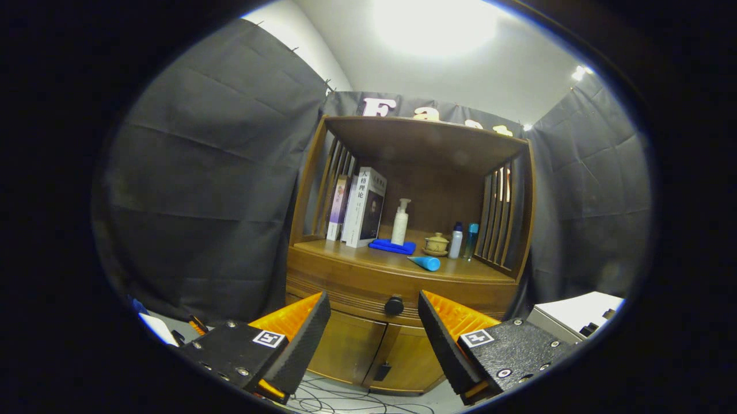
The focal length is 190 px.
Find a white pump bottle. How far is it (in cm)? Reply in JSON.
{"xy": [400, 219], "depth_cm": 63.8}
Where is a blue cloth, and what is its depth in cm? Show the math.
Location: (380, 243)
Endpoints: (372, 242), (414, 249)
Size in pixels = sqrt((414 - 372)^2 + (249 - 242)^2) = 43 px
Physical size: about 13.7 cm
Depth = focal length * physical size / size in pixels = 190 * 13.7 / 43 = 60.5 cm
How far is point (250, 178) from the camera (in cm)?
83.6
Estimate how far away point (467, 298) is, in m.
0.32
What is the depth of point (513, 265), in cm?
33.6
